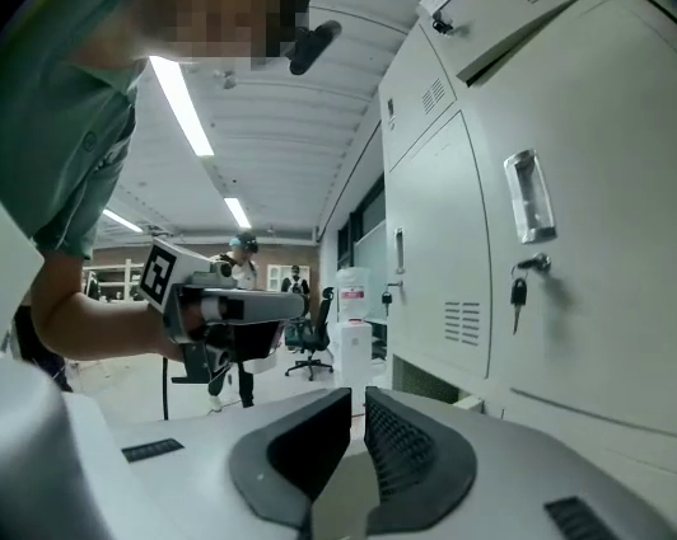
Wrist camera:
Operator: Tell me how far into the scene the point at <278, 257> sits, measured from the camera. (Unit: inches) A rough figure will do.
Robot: about 185 in
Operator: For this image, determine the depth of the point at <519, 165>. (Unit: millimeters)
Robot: about 155 mm
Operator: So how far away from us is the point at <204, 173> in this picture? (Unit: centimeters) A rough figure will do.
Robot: about 243 cm
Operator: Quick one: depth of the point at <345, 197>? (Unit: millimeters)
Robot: about 2939 mm
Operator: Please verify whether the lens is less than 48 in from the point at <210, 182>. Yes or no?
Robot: no
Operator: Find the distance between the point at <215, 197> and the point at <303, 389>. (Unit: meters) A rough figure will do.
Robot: about 3.39 m
